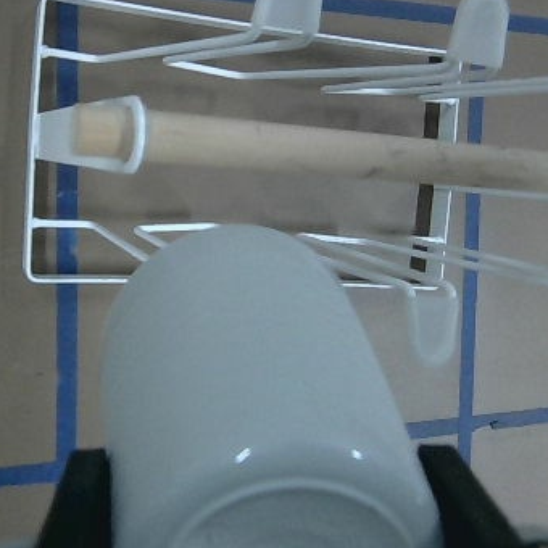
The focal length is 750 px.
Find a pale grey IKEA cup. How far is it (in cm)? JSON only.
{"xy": [268, 479], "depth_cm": 11.6}
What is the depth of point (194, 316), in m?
0.15
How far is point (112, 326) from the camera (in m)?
0.17
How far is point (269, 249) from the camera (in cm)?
17.3
